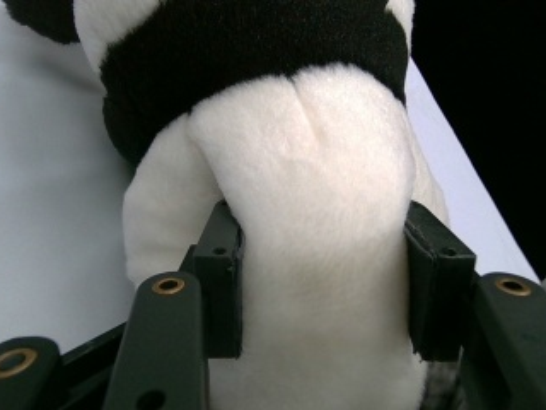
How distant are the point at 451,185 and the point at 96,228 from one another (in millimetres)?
365

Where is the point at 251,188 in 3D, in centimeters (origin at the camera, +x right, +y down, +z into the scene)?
(-0.5, -0.4, 8.2)

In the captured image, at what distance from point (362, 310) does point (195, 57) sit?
0.070 meters

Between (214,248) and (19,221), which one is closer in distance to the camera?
(214,248)

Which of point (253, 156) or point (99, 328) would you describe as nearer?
point (253, 156)

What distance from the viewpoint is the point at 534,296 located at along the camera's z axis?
0.064 metres

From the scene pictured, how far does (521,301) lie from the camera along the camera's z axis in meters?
0.063

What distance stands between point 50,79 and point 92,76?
20 mm

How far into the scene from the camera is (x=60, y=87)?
0.572 feet

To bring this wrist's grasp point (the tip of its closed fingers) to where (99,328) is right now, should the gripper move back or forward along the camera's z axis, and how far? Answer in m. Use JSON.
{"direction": "forward", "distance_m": 0.032}

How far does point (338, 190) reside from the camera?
8.0 cm

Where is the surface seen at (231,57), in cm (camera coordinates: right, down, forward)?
(-1.0, -3.4, 8.6)

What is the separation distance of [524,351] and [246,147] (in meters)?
0.063

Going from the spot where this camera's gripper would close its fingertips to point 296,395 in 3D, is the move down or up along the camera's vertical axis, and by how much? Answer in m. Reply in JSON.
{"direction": "down", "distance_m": 0.036}

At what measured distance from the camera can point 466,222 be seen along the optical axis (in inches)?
15.28

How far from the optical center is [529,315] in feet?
0.194

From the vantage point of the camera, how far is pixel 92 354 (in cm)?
6.6

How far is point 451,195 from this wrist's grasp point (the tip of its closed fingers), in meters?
0.330

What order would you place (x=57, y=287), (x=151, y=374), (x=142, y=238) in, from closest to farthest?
(x=151, y=374) < (x=142, y=238) < (x=57, y=287)

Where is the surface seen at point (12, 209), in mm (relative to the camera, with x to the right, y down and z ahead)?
(-99, 2, 144)

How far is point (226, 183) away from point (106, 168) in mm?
110

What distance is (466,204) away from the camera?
1.333 ft

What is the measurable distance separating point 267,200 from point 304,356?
0.118 ft

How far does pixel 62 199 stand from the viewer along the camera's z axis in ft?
0.512

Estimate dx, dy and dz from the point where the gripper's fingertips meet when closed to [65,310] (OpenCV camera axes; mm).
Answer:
(-91, 32, 28)

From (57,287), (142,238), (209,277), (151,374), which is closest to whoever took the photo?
(151,374)

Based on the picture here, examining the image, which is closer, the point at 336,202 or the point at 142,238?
the point at 336,202
